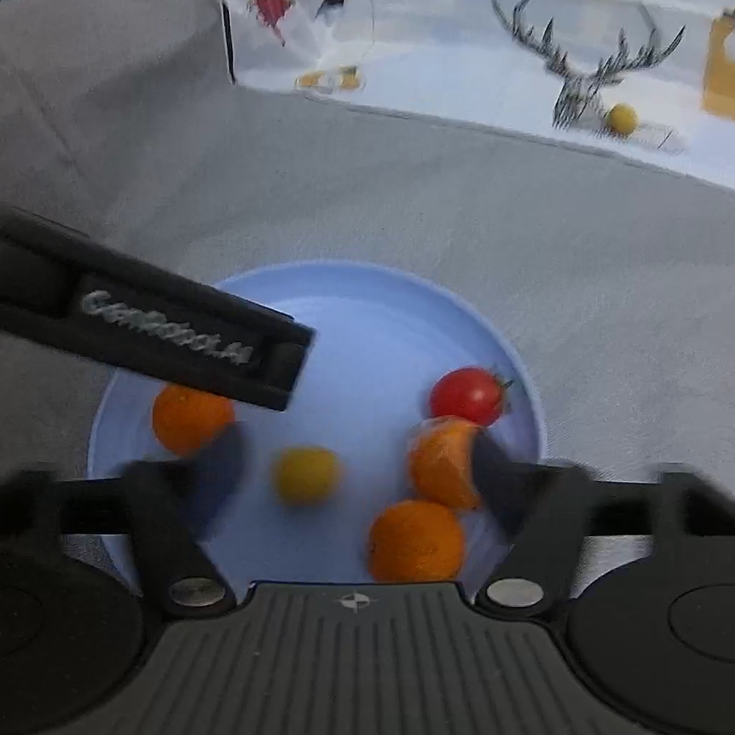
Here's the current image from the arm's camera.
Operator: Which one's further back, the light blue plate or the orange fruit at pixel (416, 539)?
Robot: the light blue plate
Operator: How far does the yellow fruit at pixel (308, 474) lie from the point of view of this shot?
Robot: around 20.8 cm
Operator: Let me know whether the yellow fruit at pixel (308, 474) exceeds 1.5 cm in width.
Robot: yes
